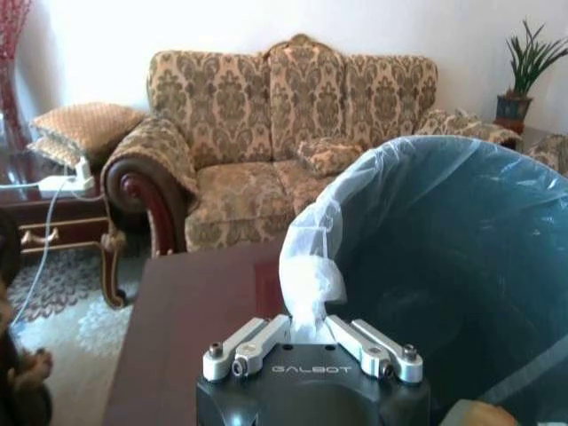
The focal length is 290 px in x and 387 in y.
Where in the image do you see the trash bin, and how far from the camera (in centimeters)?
(444, 258), 26.3 centimeters

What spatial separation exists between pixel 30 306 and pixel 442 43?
322.9 centimetres

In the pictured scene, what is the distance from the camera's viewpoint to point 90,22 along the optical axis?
1827mm

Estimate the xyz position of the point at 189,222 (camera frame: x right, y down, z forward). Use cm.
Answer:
(-47.5, 2.9, 138.3)

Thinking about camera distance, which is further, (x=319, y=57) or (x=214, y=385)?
(x=319, y=57)

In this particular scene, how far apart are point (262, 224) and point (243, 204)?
12.2 cm

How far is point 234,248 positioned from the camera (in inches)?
40.26

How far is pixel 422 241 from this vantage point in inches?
10.23

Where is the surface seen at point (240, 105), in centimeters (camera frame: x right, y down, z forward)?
(-31.6, -53.7, 188.8)

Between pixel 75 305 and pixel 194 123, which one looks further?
pixel 194 123

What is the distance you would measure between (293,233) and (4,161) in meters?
2.19

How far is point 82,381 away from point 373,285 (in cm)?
143.4

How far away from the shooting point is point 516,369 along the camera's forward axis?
0.25m

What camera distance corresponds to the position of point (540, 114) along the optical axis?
293.0 centimetres

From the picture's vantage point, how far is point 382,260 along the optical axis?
265 millimetres

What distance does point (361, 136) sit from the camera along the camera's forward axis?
2.12 metres

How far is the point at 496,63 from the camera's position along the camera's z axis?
2.66 metres

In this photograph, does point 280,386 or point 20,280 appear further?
point 20,280
